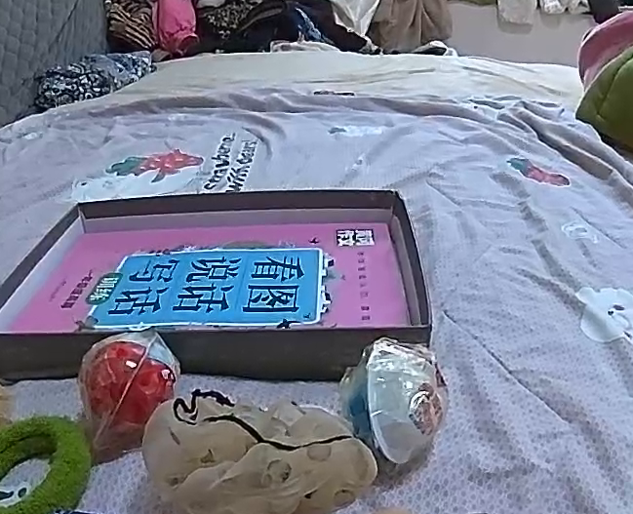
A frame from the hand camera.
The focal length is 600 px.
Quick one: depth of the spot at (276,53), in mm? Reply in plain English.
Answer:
Measured from the camera, the spot at (276,53) is 1725 millimetres away.
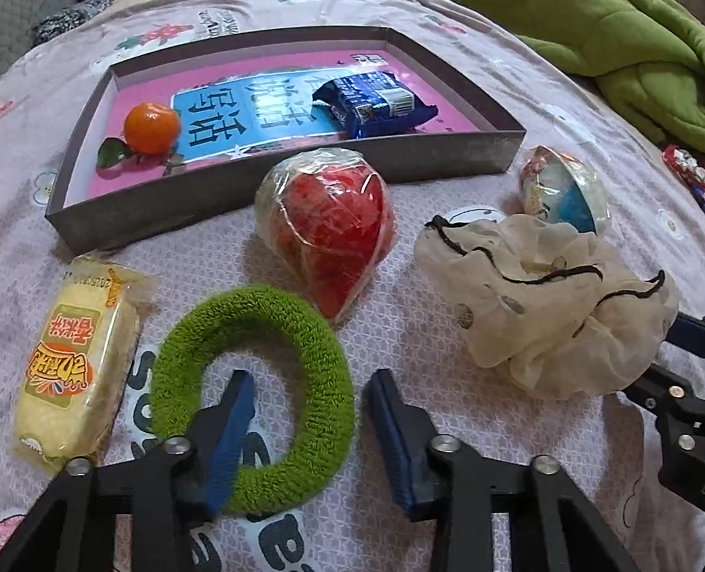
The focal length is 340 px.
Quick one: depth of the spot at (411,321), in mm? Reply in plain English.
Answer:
Measured from the camera, the spot at (411,321) is 136 millimetres away.
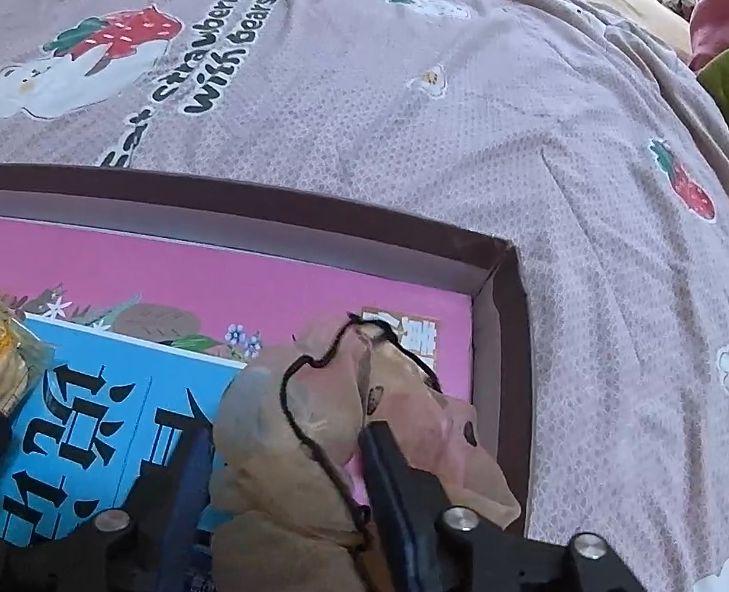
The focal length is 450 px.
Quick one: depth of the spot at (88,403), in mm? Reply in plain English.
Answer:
Measured from the camera, the spot at (88,403) is 137 millimetres away.
